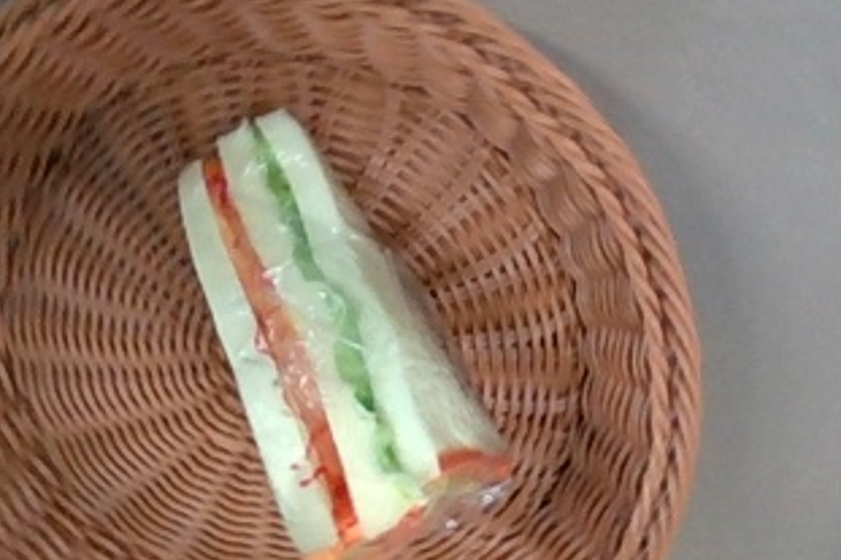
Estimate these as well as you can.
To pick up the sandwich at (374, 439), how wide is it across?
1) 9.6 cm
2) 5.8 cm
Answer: 2
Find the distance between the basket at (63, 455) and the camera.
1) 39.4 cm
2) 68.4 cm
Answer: 1
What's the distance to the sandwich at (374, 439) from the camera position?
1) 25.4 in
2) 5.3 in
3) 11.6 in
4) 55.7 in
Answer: 3
